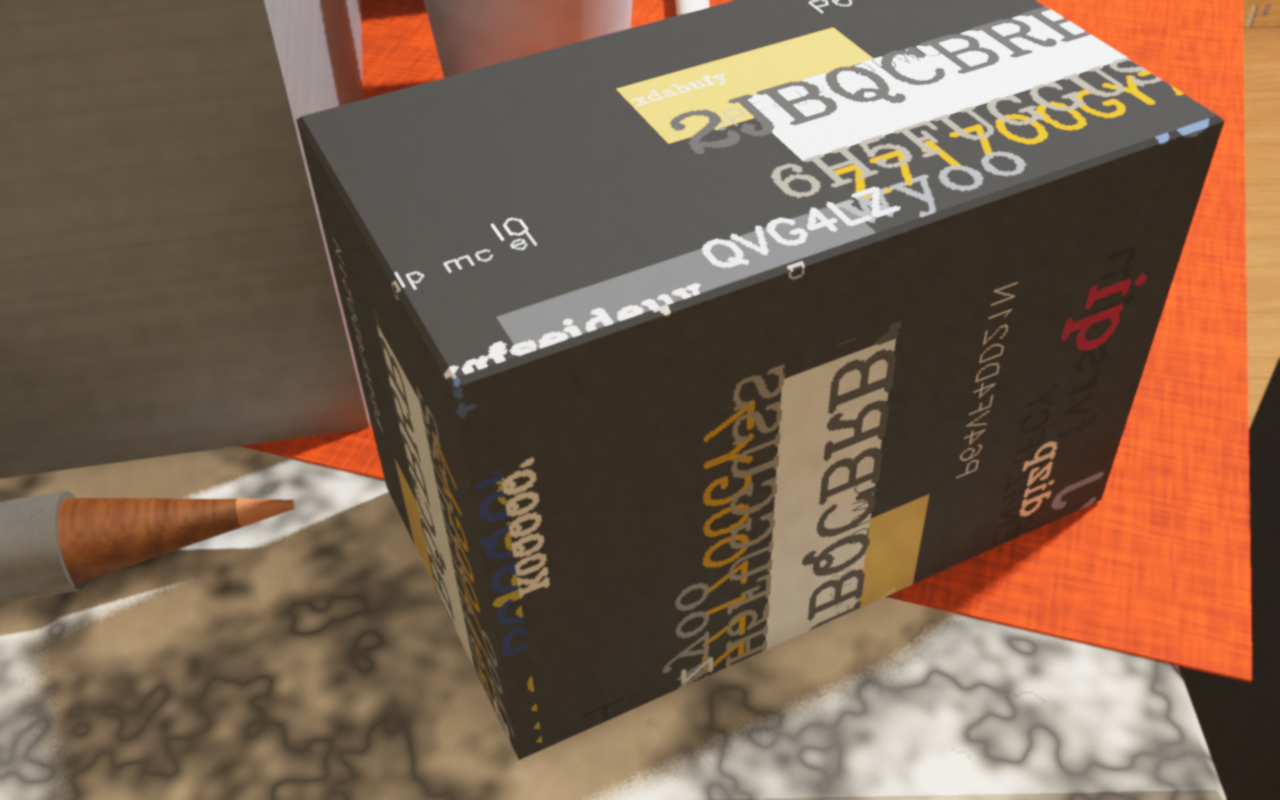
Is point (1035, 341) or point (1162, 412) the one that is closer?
point (1035, 341)

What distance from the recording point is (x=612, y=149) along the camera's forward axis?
0.186 m

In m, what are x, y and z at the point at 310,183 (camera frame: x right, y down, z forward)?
(-0.058, -0.038, 0.226)

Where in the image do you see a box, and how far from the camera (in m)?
[746, 320], 0.168 m

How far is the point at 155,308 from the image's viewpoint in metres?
0.237

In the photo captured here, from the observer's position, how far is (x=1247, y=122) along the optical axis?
202.9cm

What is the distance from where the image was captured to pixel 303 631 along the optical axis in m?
0.230

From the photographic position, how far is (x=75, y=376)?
0.803 ft

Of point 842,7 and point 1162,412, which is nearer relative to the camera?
point 842,7

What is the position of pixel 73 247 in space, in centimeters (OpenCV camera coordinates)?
(-9.9, -2.7, 22.6)

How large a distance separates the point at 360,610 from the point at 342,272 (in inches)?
2.54

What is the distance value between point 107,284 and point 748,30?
0.122 m

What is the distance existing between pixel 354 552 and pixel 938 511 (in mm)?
108

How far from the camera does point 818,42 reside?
20.7 cm

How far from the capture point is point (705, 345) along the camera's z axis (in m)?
0.167

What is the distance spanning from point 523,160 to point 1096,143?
0.082 meters

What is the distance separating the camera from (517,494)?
0.168 m

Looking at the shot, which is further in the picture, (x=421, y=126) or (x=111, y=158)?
(x=111, y=158)
